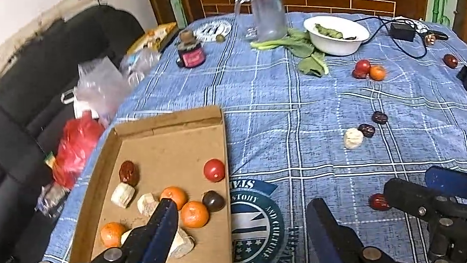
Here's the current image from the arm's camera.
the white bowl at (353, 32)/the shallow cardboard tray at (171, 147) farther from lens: The white bowl.
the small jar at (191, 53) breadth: 2.4in.
